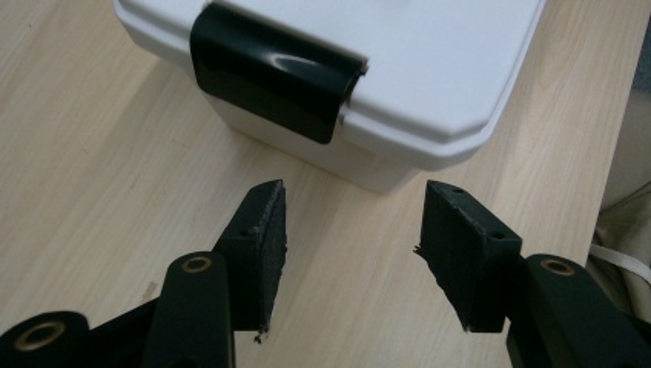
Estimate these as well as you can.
How far does the box at pixel (429, 69) lie from the point of view of this shot in centimetres?
=> Approximately 12.9 cm.
How much depth separates the point at (327, 114) from the point at (631, 77) in centimetres?
=> About 15.7 cm.
which one closer to camera, the point at (624, 270) or the latch at pixel (277, 71)?
=> The nearer one is the latch at pixel (277, 71).
What's the camera's distance to the point at (521, 124) in centimetres?
=> That's 27.7 cm.
Tell me how far it is between the box at pixel (429, 69) and the point at (631, 77). Give it in centimetres.
=> 28.1 cm or so.
I want to know how far the latch at pixel (277, 71) is from the point at (481, 226). Give it in centimetres.
=> Roughly 9.4 cm in a straight line.
Which is nearer to the camera, would you say: the point at (481, 226) or the point at (49, 249)?
=> The point at (481, 226) is closer.
Let me know the depth of the point at (584, 118). Give it in centimetres.
=> I'd estimate 27.9 cm.
